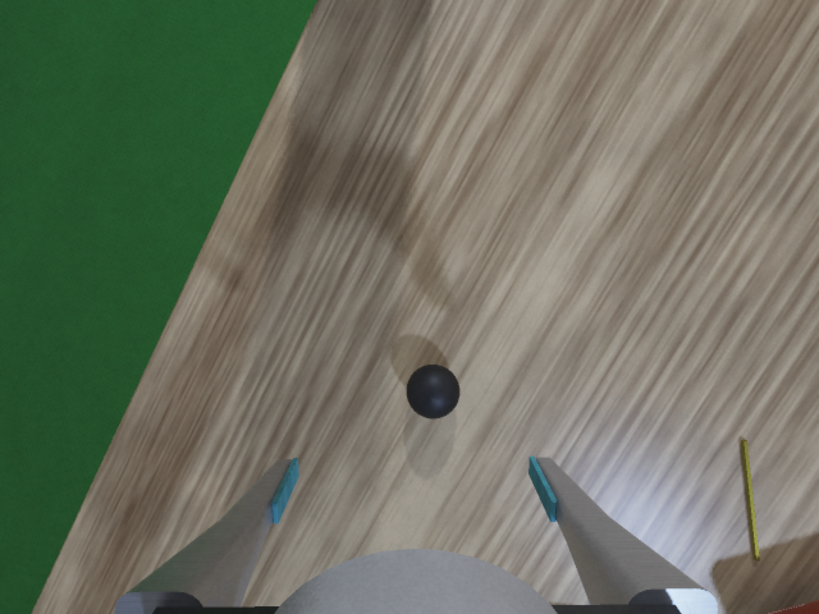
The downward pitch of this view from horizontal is 81 deg.
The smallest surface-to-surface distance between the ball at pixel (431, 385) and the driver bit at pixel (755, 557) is 15 cm.
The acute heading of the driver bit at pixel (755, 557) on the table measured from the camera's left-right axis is 82 deg.
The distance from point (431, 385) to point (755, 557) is 20 cm.
